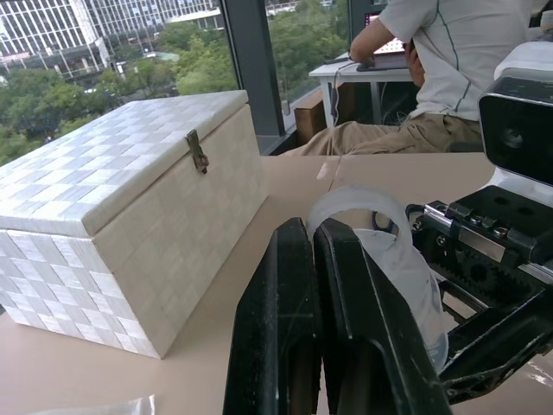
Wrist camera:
> The surface at 75,159 — depth?
(A) 73 cm
(B) 36 cm
(B)
> the surface at 185,319 further from lens than the surface at 135,210
(A) No
(B) Yes
(B)
> How much distance separates the camera from the surface at 517,264?
(A) 6 cm
(B) 2 cm
(C) 3 cm
(D) 12 cm
(D)
> How far is the surface at 403,35 from where the picture was taken?
(A) 47 cm
(B) 100 cm
(C) 213 cm
(D) 455 cm
(B)
